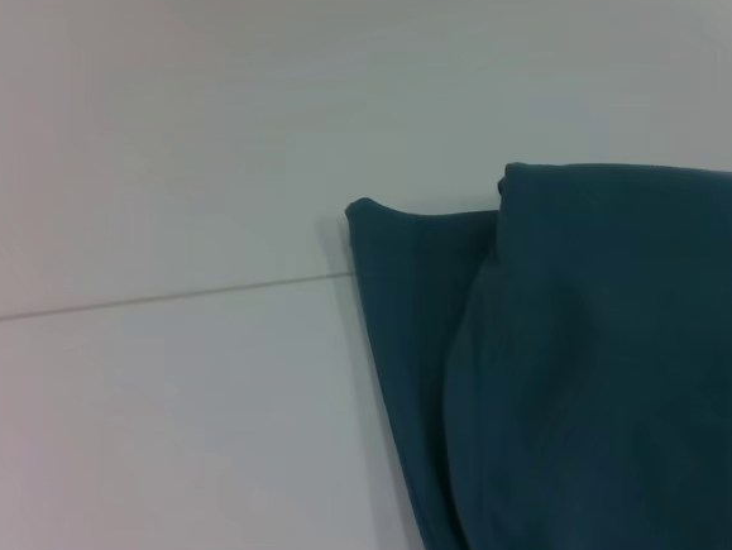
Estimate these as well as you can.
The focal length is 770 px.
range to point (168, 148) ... 36.1 centimetres
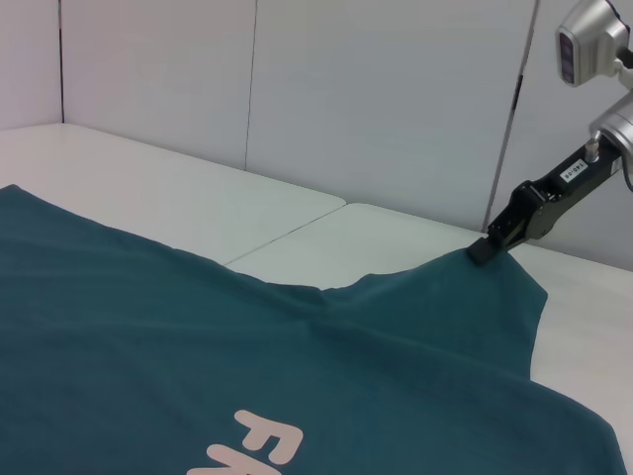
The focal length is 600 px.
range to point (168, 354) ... 44.3 centimetres
